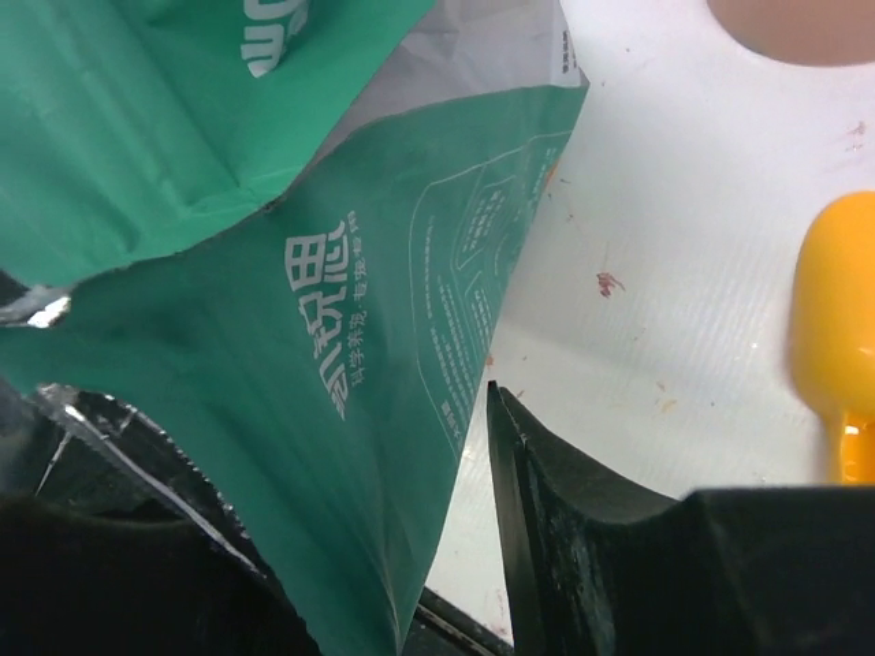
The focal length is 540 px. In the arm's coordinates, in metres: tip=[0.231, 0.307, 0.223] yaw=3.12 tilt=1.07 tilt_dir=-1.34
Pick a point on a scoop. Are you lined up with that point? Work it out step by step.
Scoop: pixel (834, 293)
Going straight down, the gripper lands at: (569, 405)
Gap right in the image ~ 0.139 m
Gap up in the image ~ 0.053 m
Image right, in the arm's axes = (cos(yaw), sin(yaw)) = (cos(3.12), sin(3.12)) = (-1.000, 0.022)
Image up, in the arm's axes = (-sin(yaw), cos(yaw)) = (-0.022, -1.000)
Move = gap right * image right + gap up * image up = 0.139 * (-1.000, 0.022) + 0.053 * (-0.022, -1.000) = (-0.140, -0.050) m
Goal = tip + move = (0.231, 0.307) + (-0.140, -0.050) = (0.091, 0.257) m
Distance to move = sqrt((-0.140)**2 + (-0.050)**2) = 0.149 m
Lined up (within 0.02 m)? 0.149 >= 0.02, so no
